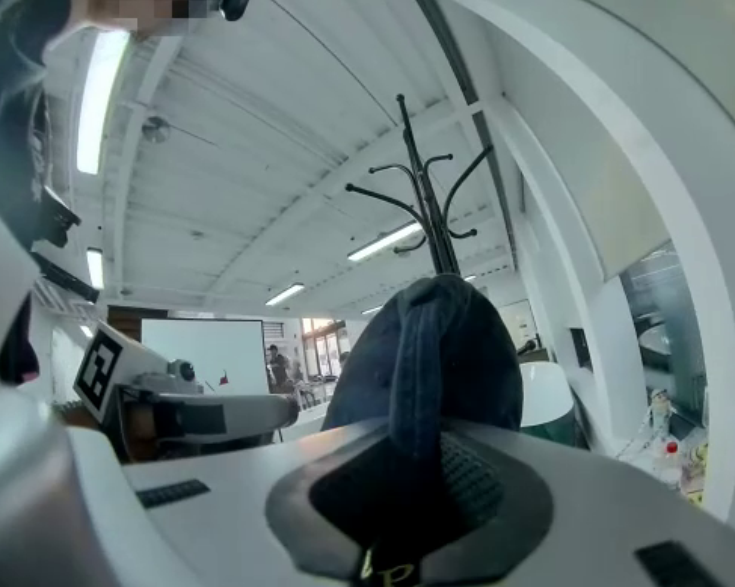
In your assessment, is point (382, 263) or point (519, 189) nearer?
point (519, 189)

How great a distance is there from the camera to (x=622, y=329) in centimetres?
63.3

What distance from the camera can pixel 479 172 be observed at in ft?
7.097

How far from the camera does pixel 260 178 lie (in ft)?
7.117

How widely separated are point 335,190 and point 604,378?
8.374 feet

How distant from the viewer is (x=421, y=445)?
0.265ft

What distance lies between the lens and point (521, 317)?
3640 millimetres

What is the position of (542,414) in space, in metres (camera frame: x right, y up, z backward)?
(1.078, -0.769, -1.050)

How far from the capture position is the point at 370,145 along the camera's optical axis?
1.954 m

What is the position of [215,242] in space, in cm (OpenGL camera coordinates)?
(-215.6, 72.4, -299.5)

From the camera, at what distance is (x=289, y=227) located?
2.735 m

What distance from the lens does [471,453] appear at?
2.52 inches

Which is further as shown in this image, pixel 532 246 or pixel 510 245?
pixel 510 245

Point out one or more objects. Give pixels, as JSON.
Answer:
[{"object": "cap", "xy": [433, 364]}]

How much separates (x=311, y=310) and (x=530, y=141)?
16.253ft

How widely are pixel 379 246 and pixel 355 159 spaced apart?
4.314 feet

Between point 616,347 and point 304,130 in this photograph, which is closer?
point 616,347

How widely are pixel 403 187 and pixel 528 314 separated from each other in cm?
323.1
